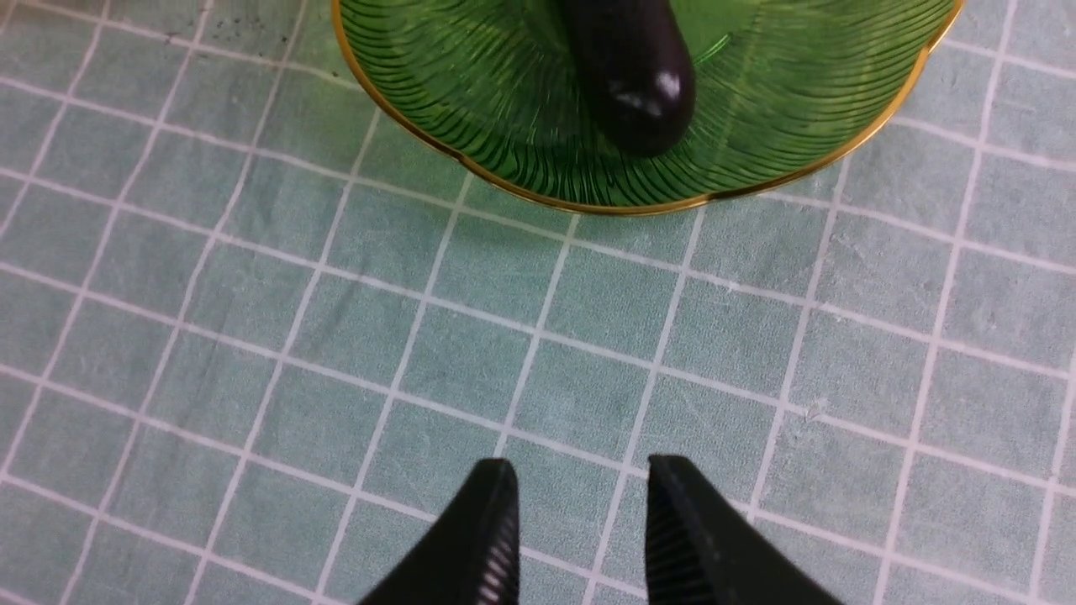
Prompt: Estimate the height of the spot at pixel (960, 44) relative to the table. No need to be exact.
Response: Around 0.00 metres

